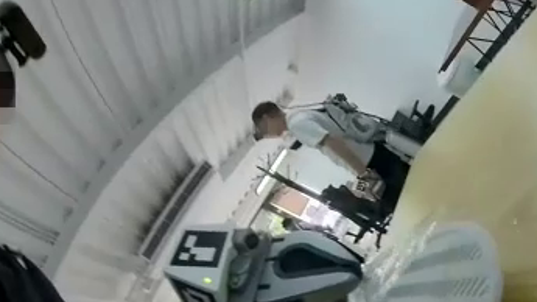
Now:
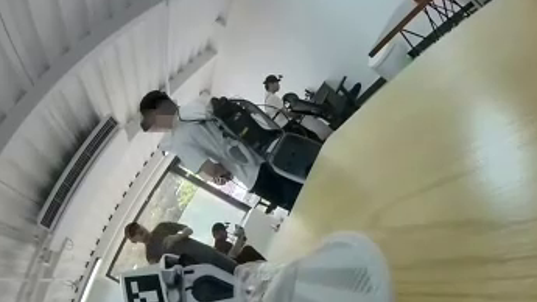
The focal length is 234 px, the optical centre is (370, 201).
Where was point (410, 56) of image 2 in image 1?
[478, 69]
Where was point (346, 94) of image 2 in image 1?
[421, 117]
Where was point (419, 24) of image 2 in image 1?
[484, 30]
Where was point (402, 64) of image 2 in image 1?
[472, 78]
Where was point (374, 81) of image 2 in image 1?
[447, 101]
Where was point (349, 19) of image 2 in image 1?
[411, 44]
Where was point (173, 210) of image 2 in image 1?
hidden
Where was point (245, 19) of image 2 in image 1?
[314, 63]
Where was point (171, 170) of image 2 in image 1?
[264, 207]
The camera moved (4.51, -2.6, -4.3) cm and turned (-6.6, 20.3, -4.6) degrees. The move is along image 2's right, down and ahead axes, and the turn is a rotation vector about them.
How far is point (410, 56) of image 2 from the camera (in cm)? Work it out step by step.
In image 1: (478, 69)
Lens distortion: too large to triangulate
Estimated depth ≈ 295.7 cm
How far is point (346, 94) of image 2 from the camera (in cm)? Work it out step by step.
In image 1: (421, 117)
Lens distortion: too large to triangulate
Estimated depth ≈ 271.7 cm
